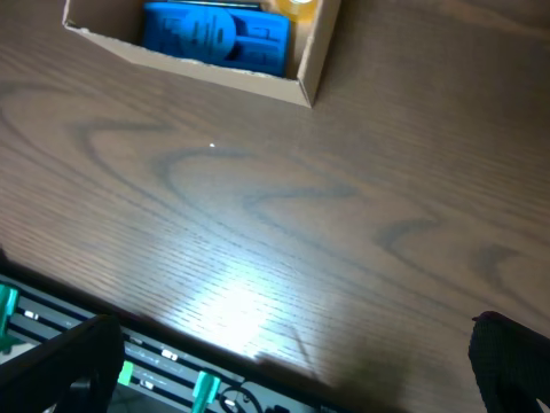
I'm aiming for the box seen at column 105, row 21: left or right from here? left
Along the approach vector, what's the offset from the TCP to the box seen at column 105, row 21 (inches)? 11.1
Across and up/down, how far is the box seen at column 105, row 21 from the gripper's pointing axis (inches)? left: 6.4 and up: 3.3
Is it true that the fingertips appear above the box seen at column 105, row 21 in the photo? no
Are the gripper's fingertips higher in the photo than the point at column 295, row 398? yes
